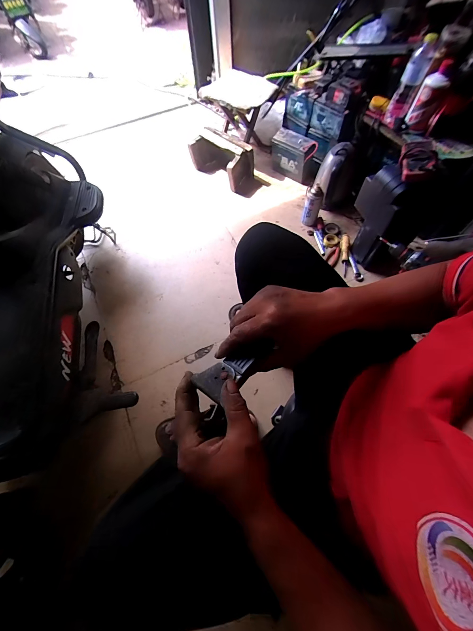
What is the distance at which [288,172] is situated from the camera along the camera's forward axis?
51.57 inches

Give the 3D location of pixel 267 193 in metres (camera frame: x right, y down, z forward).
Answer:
(0.151, -0.585, 1.293)

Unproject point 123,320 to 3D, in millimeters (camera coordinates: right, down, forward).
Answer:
(-416, 20, 986)

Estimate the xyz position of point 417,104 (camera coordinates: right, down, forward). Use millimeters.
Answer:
(630, -733, 933)

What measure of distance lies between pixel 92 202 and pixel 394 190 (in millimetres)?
910

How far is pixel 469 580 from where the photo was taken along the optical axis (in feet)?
0.576

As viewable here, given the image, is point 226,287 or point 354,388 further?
point 226,287

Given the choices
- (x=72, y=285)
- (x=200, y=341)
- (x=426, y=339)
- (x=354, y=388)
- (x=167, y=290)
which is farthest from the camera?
(x=167, y=290)

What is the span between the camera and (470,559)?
17.3cm

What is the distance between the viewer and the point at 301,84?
1.141m

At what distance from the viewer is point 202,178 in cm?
138.6

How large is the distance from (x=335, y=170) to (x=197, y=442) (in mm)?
1110

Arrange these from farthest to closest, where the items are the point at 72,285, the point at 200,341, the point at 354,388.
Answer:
the point at 200,341
the point at 72,285
the point at 354,388

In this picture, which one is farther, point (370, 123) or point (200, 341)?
point (370, 123)

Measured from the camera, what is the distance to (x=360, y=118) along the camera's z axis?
107.5cm

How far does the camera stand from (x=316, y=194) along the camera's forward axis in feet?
3.437

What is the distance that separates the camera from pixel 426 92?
2.929ft

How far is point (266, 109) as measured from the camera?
132.0cm

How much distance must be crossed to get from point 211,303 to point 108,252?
0.505 metres

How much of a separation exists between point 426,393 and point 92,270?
1.145 m

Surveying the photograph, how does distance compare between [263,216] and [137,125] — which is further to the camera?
[137,125]

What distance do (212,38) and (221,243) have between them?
954mm

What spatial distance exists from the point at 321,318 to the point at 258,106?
1.266m
